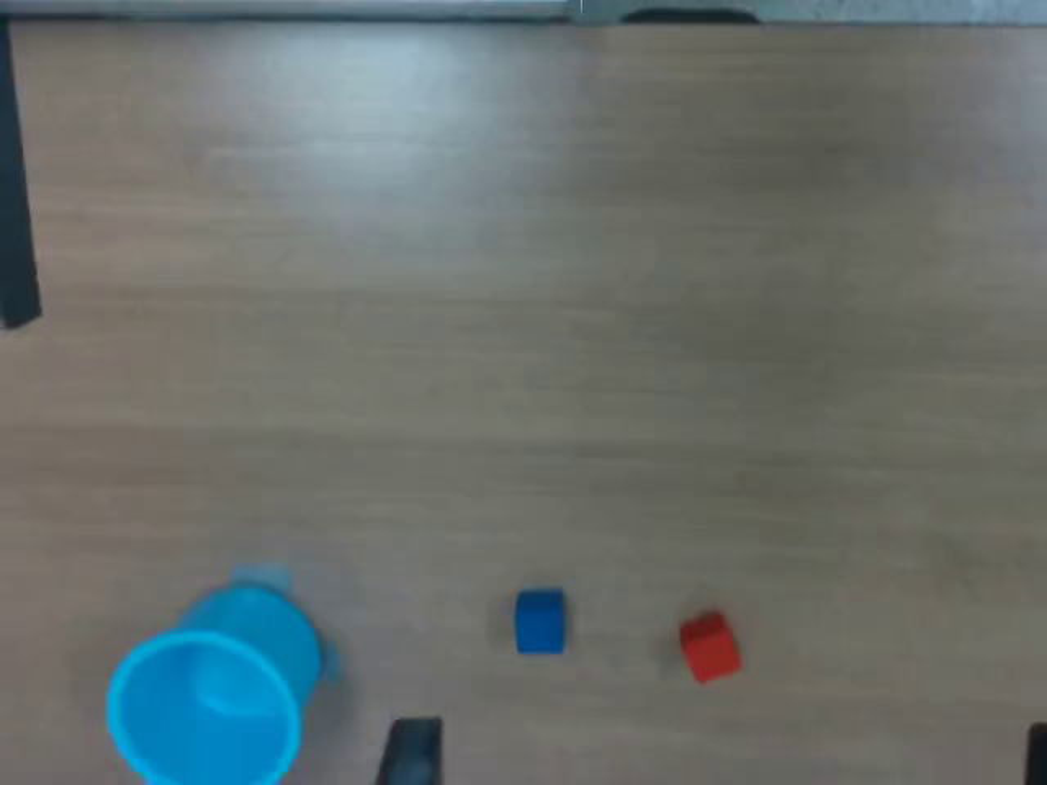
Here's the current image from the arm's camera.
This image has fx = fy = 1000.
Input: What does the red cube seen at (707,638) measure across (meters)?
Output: 0.028
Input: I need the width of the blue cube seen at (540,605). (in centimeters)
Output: 2.6
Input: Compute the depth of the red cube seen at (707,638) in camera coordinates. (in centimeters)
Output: 53.5
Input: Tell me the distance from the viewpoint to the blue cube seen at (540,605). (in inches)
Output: 21.4
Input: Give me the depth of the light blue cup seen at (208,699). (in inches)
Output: 23.0
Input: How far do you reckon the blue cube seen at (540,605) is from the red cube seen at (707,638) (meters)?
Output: 0.090
